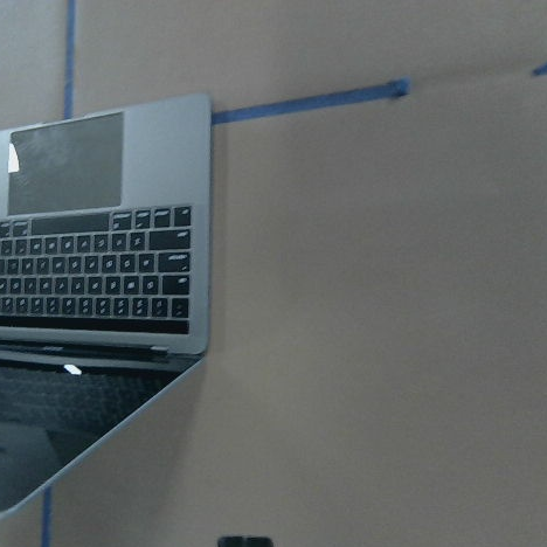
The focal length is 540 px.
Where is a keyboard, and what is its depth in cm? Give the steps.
Location: (110, 271)
Edge pixels: (70, 328), (73, 215)
Size in pixels = sqrt((73 - 70)^2 + (328 - 215)^2) = 113 px
Actual size: about 10.2 cm
Depth = focal length * actual size / size in pixels = 540 * 10.2 / 113 = 48.7 cm
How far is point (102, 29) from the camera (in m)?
0.505
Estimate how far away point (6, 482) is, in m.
0.267
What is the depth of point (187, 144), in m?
0.440
